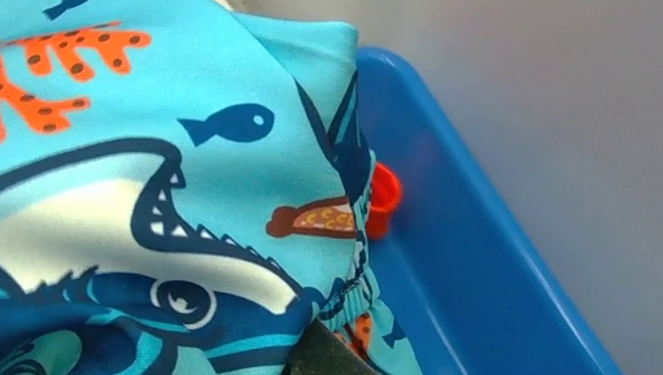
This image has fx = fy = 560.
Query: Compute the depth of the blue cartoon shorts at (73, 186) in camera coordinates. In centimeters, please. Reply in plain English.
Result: The distance from the camera to the blue cartoon shorts at (73, 186) is 7.6 centimeters.
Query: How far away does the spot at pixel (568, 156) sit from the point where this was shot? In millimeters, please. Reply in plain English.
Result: Along the camera's viewing axis, the spot at pixel (568, 156) is 400 millimeters out.
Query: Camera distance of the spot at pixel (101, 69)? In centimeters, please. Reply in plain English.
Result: The z-distance from the camera to the spot at pixel (101, 69) is 8.9 centimeters.
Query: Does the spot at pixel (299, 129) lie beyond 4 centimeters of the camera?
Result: yes
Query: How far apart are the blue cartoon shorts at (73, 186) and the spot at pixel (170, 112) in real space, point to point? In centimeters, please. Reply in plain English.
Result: Measured point to point, the blue cartoon shorts at (73, 186) and the spot at pixel (170, 112) are 1.9 centimeters apart.
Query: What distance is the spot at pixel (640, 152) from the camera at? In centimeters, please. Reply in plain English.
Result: From where the picture was taken, the spot at pixel (640, 152) is about 35.6 centimeters away.
